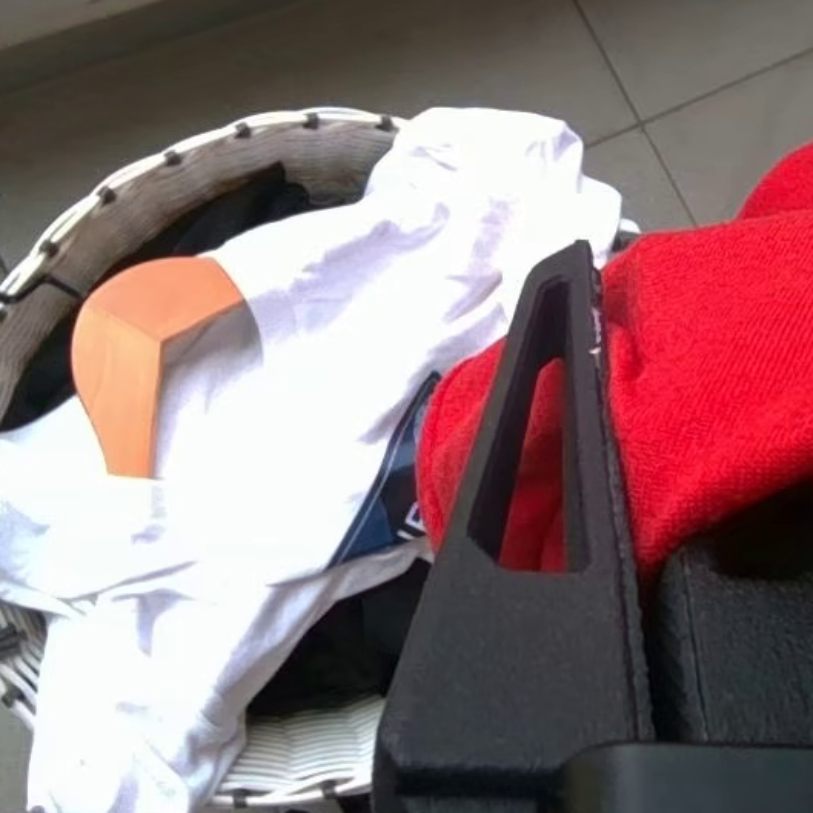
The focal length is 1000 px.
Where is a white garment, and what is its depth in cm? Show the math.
Pixel: (278, 398)
Edges: (38, 669), (541, 115)
Size in pixels = √((541 - 38)² + (669 - 115)²) = 748 px
Actual size ≈ 38.5 cm
Depth = focal length × actual size / size in pixels = 1000 × 38.5 / 748 = 51.5 cm
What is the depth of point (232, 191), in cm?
55.4
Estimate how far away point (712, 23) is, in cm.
108.6
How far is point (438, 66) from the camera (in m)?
0.942
